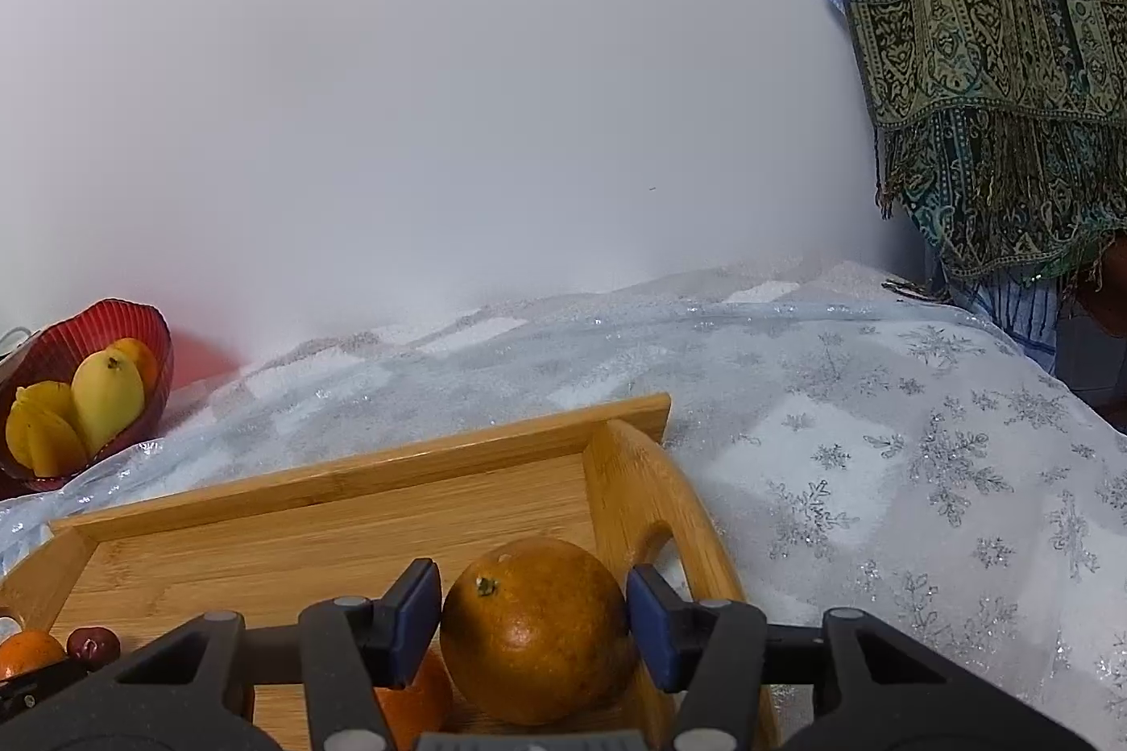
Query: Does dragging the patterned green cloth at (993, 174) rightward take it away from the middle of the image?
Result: Yes.
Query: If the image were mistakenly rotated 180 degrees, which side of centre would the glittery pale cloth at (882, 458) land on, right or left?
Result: Left.
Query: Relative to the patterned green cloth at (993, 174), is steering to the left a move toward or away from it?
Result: Away from.
